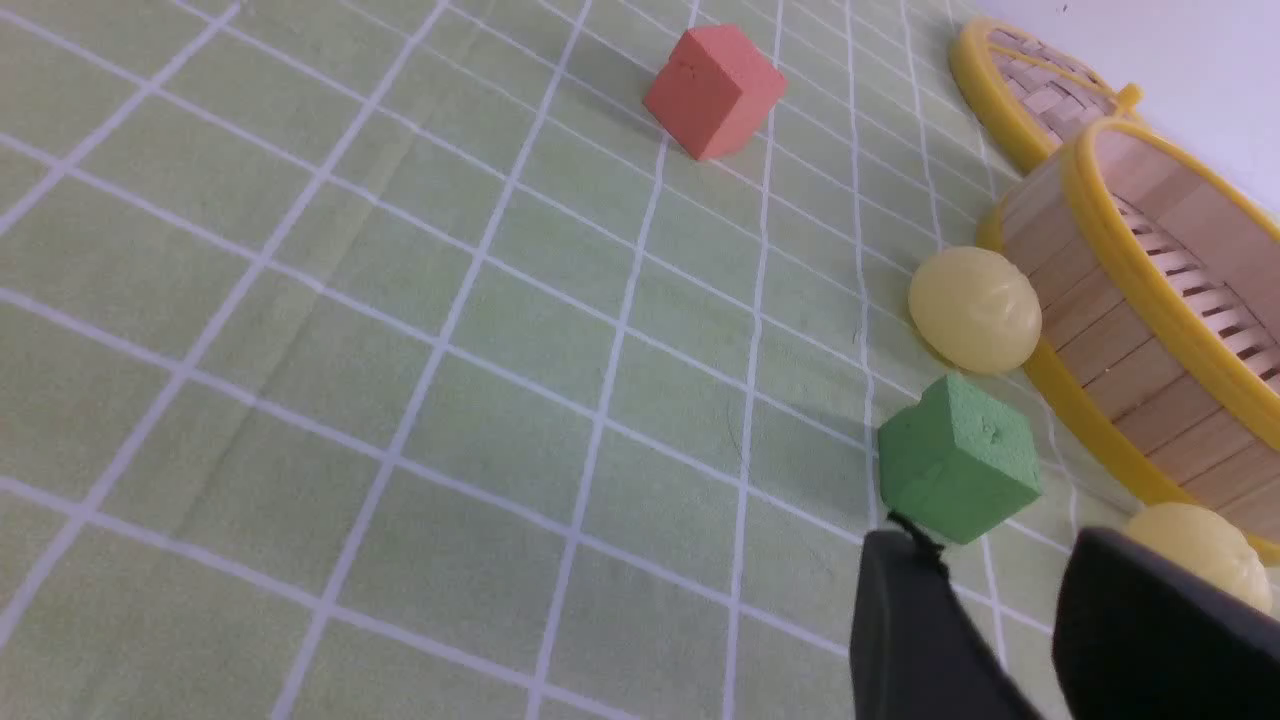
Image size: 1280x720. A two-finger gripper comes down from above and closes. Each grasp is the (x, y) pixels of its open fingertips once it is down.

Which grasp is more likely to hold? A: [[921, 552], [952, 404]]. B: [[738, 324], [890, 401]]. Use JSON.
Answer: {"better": "A", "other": "finger_hits_object"}

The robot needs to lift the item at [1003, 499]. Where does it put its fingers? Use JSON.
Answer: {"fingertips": [[882, 364], [1004, 596]]}

